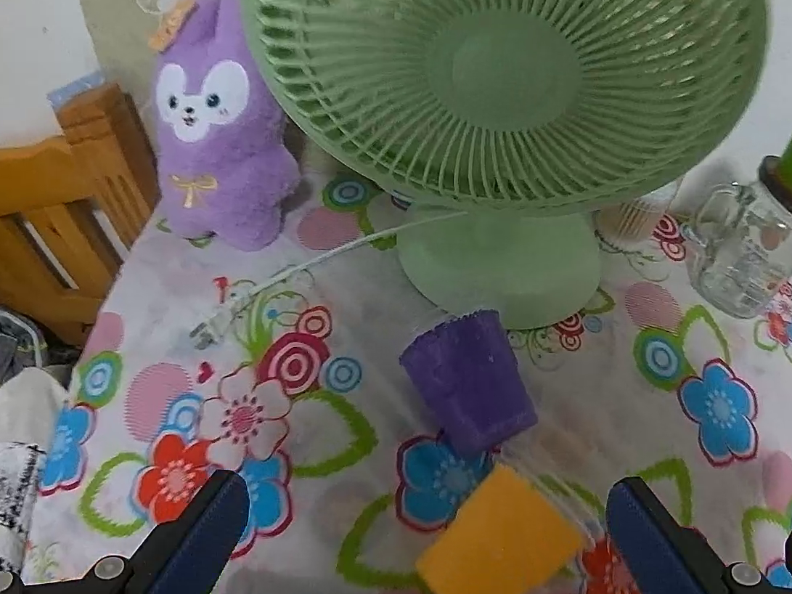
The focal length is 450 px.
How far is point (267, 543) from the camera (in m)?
0.25
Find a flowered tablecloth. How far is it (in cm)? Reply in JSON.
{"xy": [748, 364], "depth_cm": 32.7}
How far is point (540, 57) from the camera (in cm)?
12.4
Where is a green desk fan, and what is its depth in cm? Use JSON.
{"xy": [509, 59], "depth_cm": 12.6}
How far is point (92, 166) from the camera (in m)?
0.34
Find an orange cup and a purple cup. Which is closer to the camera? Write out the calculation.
Orange cup: at (496, 548), depth ≈ 20.0 cm
Purple cup: at (469, 383), depth ≈ 24.9 cm
Depths: 20.0 < 24.9
Closer to the camera: orange cup
